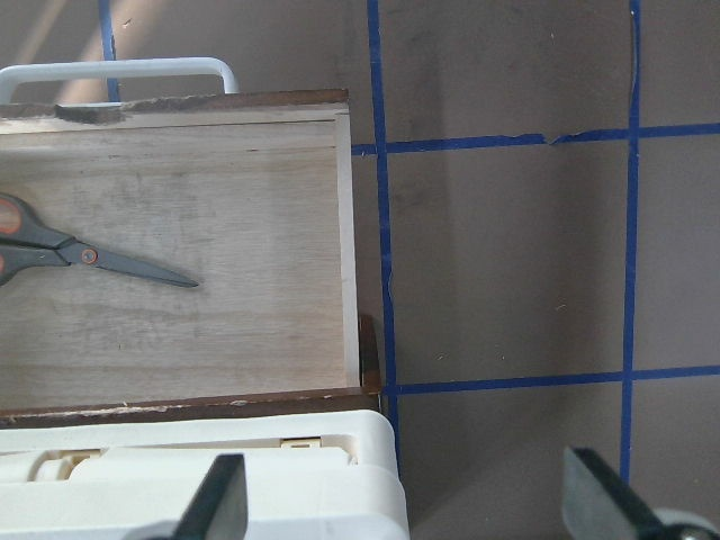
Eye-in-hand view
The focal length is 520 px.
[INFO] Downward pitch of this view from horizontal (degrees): 81
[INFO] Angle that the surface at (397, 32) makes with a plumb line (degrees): 90
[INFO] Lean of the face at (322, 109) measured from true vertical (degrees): 15
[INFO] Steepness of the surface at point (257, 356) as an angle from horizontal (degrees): 7
